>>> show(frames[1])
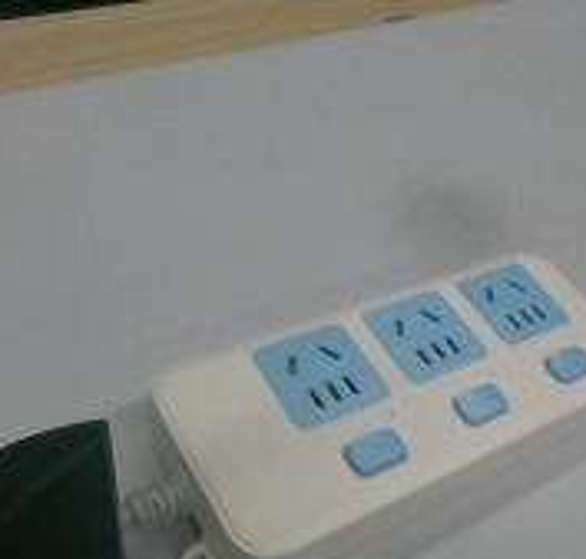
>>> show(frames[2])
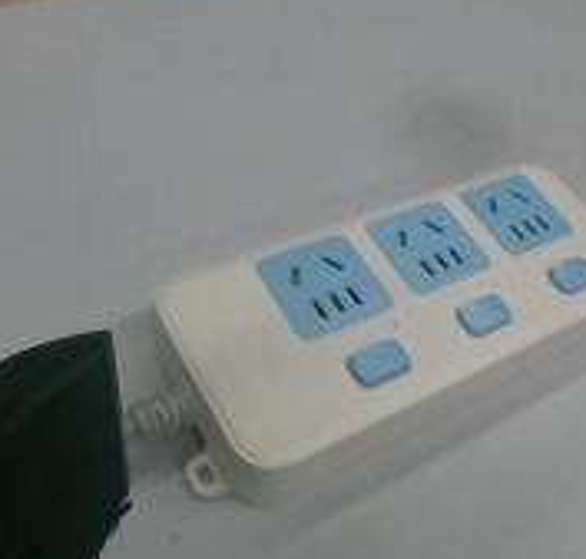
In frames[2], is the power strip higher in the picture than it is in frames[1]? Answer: Yes.
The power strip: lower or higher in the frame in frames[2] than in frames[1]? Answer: Higher.
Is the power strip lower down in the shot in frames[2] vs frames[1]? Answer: No.
